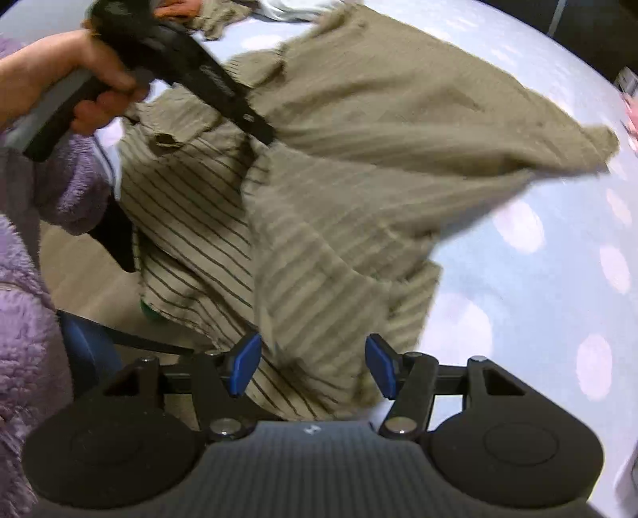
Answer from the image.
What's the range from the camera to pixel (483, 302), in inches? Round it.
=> 9 inches
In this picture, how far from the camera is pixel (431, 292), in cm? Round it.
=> 23 centimeters
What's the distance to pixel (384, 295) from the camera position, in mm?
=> 211 millimeters
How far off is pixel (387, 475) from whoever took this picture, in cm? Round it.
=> 4 centimeters
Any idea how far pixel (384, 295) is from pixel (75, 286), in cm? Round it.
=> 115 centimeters
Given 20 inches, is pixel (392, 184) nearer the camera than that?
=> Yes
